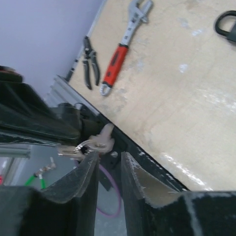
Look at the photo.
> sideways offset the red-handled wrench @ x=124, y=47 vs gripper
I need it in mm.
Around 30 mm to the right.
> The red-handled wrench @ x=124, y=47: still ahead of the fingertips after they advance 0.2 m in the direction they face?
yes
